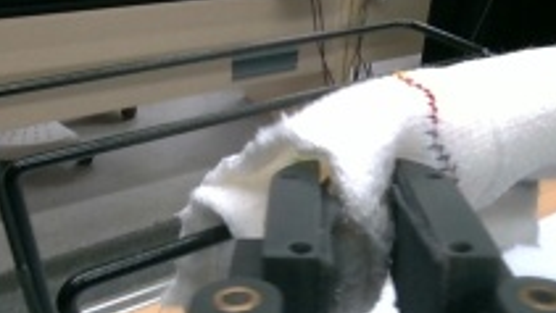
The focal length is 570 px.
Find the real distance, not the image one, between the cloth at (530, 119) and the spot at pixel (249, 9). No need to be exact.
~147 cm

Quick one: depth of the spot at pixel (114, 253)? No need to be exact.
~146 cm

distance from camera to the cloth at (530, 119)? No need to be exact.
~11 cm

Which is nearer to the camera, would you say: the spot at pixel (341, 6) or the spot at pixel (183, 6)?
The spot at pixel (183, 6)

